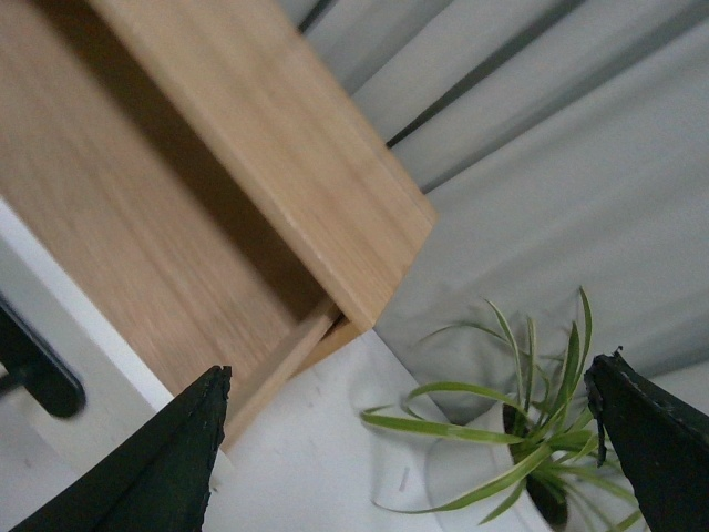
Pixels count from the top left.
Tell me whether the point at (626, 323) is closer to the camera than the black handle at (33, 367). Yes or no? No.
Determine whether the point at (50, 164) or the point at (117, 353) is closer to the camera. Use a full sentence. Comparing the point at (50, 164) with the point at (117, 353), the nearer to the camera is the point at (117, 353).
Of the point at (548, 216) and the point at (407, 329), which is a longer way from the camera? Use a full sentence. Of the point at (548, 216) and the point at (407, 329), the one farther from the camera is the point at (407, 329).
Which is nearer to the camera, would you say: the point at (78, 429) or the point at (267, 26)? Use a full sentence. Depth-wise, of the point at (78, 429) and the point at (267, 26), the nearer is the point at (78, 429).
Roughly how far is the point at (267, 26) from the black handle at (33, 367) in the actual scene? (Unit: millimetres) No need to be exact. Use a full sentence. The distance of the point at (267, 26) from the black handle at (33, 367) is about 371 mm.
Tell me how far it is between the point at (548, 216) and the point at (117, 353). (Unit: millimetres) No need to be exact. Use a full sentence. The distance separating the point at (548, 216) and the point at (117, 353) is roughly 474 mm.
